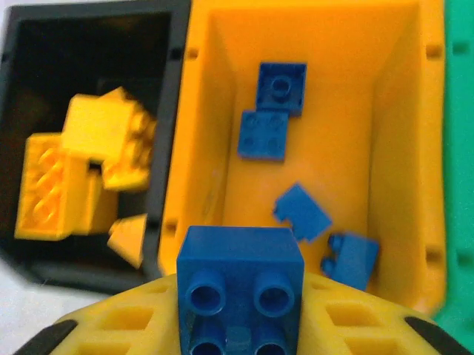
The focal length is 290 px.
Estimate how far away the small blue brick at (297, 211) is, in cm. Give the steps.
True size ≈ 3.1 cm
Opposite edges: (282, 195), (318, 235)
Size in pixels = sqrt((318 - 282)^2 + (235 - 195)^2) = 54 px
Distance = focal length * true size / size in pixels = 290 * 3.1 / 54 = 16.6 cm
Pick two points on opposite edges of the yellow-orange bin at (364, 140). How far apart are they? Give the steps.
True size ≈ 11.8 cm
Opposite edges: (172, 156), (441, 156)
Size in pixels = 441 - 172 = 269 px
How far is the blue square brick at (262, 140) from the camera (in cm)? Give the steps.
True size ≈ 3.2 cm
Opposite edges: (261, 159), (265, 111)
Size in pixels = sqrt((265 - 261)^2 + (159 - 111)^2) = 48 px
Distance = focal length * true size / size in pixels = 290 * 3.2 / 48 = 19.3 cm
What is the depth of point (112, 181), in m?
0.190
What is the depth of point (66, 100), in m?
0.224
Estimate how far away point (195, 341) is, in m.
0.069
